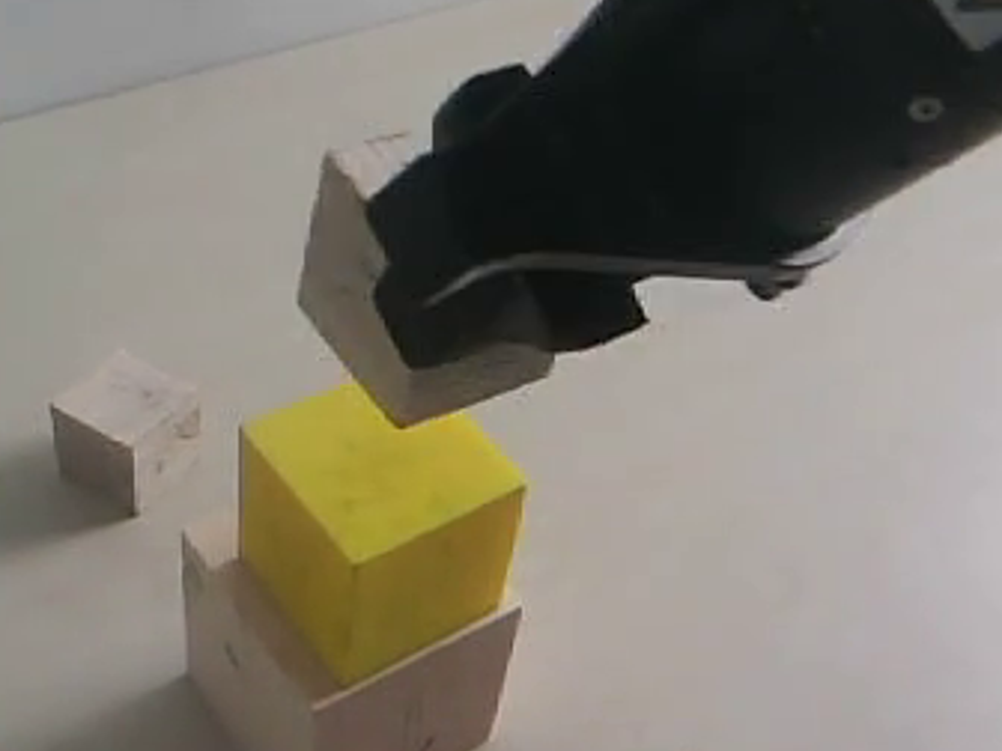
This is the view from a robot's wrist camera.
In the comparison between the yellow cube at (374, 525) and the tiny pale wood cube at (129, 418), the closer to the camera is the yellow cube.
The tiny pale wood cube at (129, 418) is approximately 5.5 centimetres in width.
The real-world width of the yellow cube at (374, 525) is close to 8.6 centimetres.
